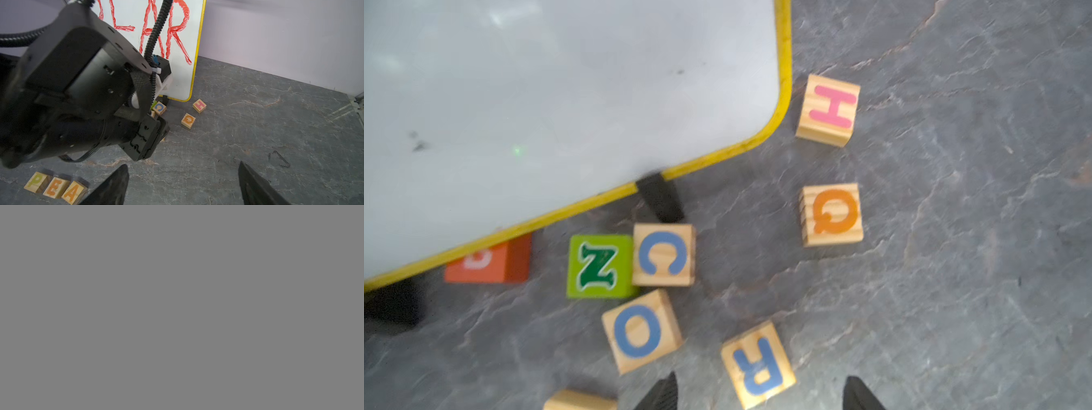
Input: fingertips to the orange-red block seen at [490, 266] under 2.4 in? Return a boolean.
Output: false
